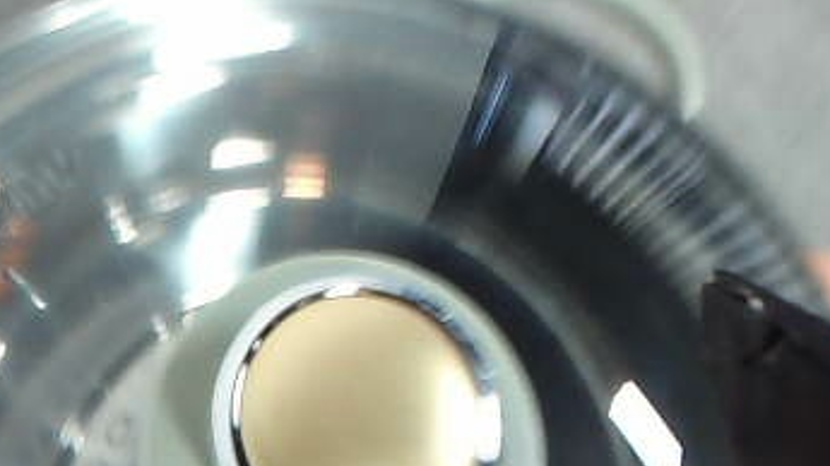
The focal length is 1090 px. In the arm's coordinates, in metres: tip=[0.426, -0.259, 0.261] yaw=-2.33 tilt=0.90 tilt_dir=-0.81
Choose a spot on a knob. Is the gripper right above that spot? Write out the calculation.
Knob: pixel (357, 423)
Where the gripper would land: (320, 416)
Gap right in the image ≈ 0.006 m
Gap up in the image ≈ -0.002 m
Image right, in the arm's axes = (cos(yaw), sin(yaw)) = (cos(-2.33), sin(-2.33)) = (-0.688, -0.725)
Image up, in the arm's axes = (-sin(yaw), cos(yaw)) = (0.725, -0.688)
Move = gap right × image right + gap up × image up = 0.006 × (-0.688, -0.725) + (-0.002) × (0.725, -0.688) = (-0.006, -0.003) m
New position = tip + move = (0.426, -0.259) + (-0.006, -0.003) = (0.420, -0.262) m
Distance to move = √((-0.006)² + (-0.003)²) = 0.007 m
Lined up (within 0.02 m)? 0.007 < 0.02, so yes
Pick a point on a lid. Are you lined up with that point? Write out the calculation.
Lid: pixel (273, 68)
Where the gripper would land: (320, 416)
Gap right in the image ≈ -0.010 m
Gap up in the image ≈ 0.104 m
Image right, in the arm's axes = (cos(yaw), sin(yaw)) = (cos(-2.33), sin(-2.33)) = (-0.688, -0.725)
Image up, in the arm's axes = (-sin(yaw), cos(yaw)) = (0.725, -0.688)
Move = gap right × image right + gap up × image up = -0.010 × (-0.688, -0.725) + 0.104 × (0.725, -0.688) = (0.082, -0.064) m
New position = tip + move = (0.426, -0.259) + (0.082, -0.064) = (0.508, -0.323) m
Distance to move = √(0.082² + (-0.064)²) = 0.104 m
Lined up (within 0.02 m)? 0.104 ≥ 0.02, so no
